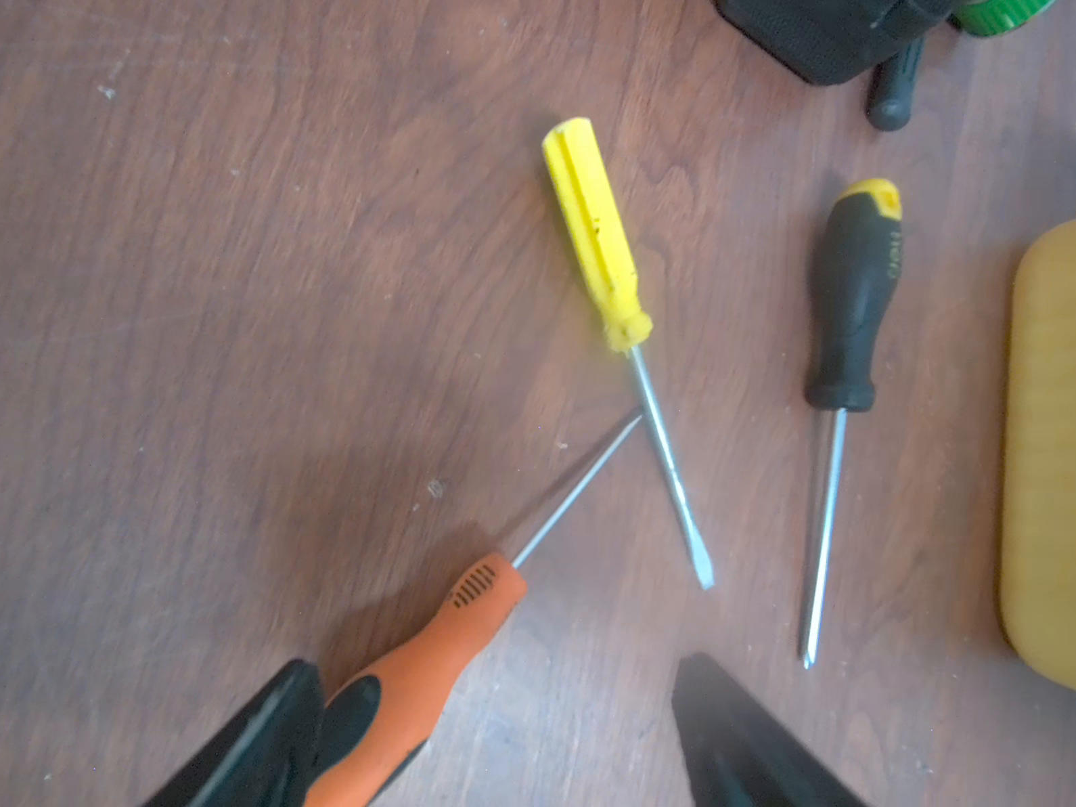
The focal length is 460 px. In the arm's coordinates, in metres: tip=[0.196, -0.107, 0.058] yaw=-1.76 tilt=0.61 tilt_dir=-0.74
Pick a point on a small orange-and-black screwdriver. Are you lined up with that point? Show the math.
Small orange-and-black screwdriver: pixel (424, 669)
Where the gripper would land if it went straight down: (459, 604)
Error right in the image ≈ -0.011 m
Error up in the image ≈ -0.014 m
Image right, in the arm's axes = (cos(yaw), sin(yaw)) = (cos(-1.76), sin(-1.76)) = (-0.188, -0.982)
Image up, in the arm's axes = (-sin(yaw), cos(yaw)) = (0.982, -0.188)
Move = error right * image right + error up * image up = -0.011 * (-0.188, -0.982) + (-0.014) * (0.982, -0.188) = (-0.012, 0.013) m
New position = tip + move = (0.196, -0.107) + (-0.012, 0.013) = (0.184, -0.094) m
Length of the move = sqrt((-0.012)^2 + 0.013^2) = 0.018 m
Lined up (within 0.02 m)? 0.018 < 0.02, so yes
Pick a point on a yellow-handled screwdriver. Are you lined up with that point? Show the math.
Yellow-handled screwdriver: pixel (597, 230)
Where the gripper would land if it went straight down: (459, 604)
Error right in the image ≈ 0.044 m
Error up in the image ≈ 0.106 m
Image right, in the arm's axes = (cos(yaw), sin(yaw)) = (cos(-1.76), sin(-1.76)) = (-0.188, -0.982)
Image up, in the arm's axes = (-sin(yaw), cos(yaw)) = (0.982, -0.188)
Move = error right * image right + error up * image up = 0.044 * (-0.188, -0.982) + 0.106 * (0.982, -0.188) = (0.096, -0.063) m
New position = tip + move = (0.196, -0.107) + (0.096, -0.063) = (0.292, -0.170) m
Length of the move = sqrt(0.096^2 + (-0.063)^2) = 0.115 m
Lined up (within 0.02 m)? 0.115 >= 0.02, so no
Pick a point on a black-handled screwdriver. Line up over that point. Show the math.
Black-handled screwdriver: pixel (853, 298)
Where the gripper would land if it went straight down: (459, 604)
Error right in the image ≈ 0.160 m
Error up in the image ≈ 0.095 m
Image right, in the arm's axes = (cos(yaw), sin(yaw)) = (cos(-1.76), sin(-1.76)) = (-0.188, -0.982)
Image up, in the arm's axes = (-sin(yaw), cos(yaw)) = (0.982, -0.188)
Move = error right * image right + error up * image up = 0.160 * (-0.188, -0.982) + 0.095 * (0.982, -0.188) = (0.063, -0.175) m
New position = tip + move = (0.196, -0.107) + (0.063, -0.175) = (0.259, -0.282) m
Length of the move = sqrt(0.063^2 + (-0.175)^2) = 0.186 m
Lined up to begin with (within 0.02 m)? 0.186 >= 0.02, so no
